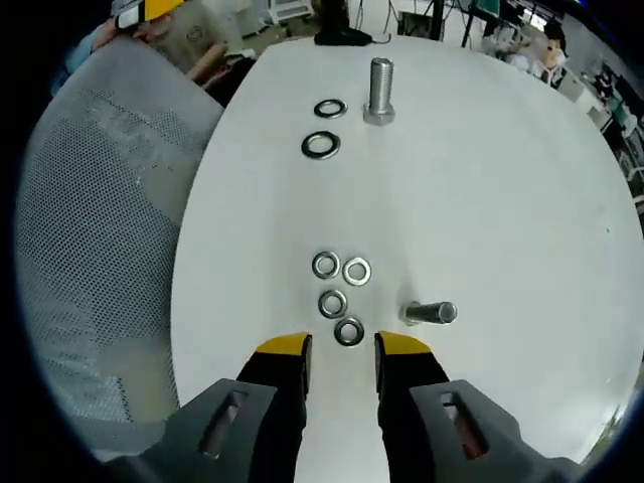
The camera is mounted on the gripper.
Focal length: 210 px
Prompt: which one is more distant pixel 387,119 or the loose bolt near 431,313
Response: pixel 387,119

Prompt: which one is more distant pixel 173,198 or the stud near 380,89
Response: pixel 173,198

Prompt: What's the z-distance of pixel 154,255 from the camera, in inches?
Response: 6.2 in

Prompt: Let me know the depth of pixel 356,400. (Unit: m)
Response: 0.111 m

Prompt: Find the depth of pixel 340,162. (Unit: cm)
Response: 17.0 cm

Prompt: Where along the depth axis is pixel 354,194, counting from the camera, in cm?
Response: 15.9 cm

